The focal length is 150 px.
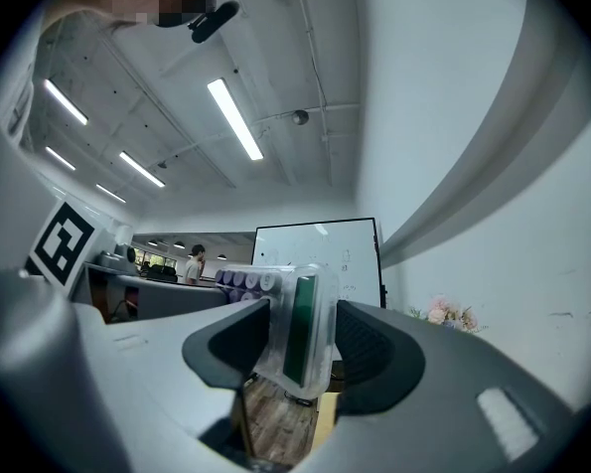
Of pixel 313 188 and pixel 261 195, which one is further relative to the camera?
pixel 261 195

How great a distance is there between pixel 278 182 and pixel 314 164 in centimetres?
98.1

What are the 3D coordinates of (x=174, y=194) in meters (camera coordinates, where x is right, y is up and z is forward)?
(-4.040, 1.336, 4.124)

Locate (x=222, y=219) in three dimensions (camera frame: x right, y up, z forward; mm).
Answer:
(-1691, 390, 3302)

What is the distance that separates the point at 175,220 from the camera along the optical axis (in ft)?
12.353

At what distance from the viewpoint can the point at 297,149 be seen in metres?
2.248

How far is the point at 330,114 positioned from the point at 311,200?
5.206 feet

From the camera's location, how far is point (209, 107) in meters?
1.571

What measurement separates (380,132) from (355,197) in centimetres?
158.4

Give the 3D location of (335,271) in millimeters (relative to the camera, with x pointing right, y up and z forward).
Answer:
(315, -284, 1160)

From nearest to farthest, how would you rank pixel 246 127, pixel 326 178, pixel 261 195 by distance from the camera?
pixel 246 127
pixel 326 178
pixel 261 195

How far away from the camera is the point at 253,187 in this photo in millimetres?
3352

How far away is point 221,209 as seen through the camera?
341.2 cm

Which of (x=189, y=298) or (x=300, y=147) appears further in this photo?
(x=300, y=147)

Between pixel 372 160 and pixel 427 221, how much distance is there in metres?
0.820

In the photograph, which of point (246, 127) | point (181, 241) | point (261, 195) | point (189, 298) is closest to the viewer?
point (189, 298)

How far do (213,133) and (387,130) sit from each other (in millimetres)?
2564

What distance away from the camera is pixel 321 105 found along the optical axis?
128.9cm

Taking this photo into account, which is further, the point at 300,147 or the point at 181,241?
the point at 181,241

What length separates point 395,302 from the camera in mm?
1142

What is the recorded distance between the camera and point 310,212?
2.758 metres

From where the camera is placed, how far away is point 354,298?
1044 millimetres

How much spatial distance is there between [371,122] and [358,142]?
0.734 m
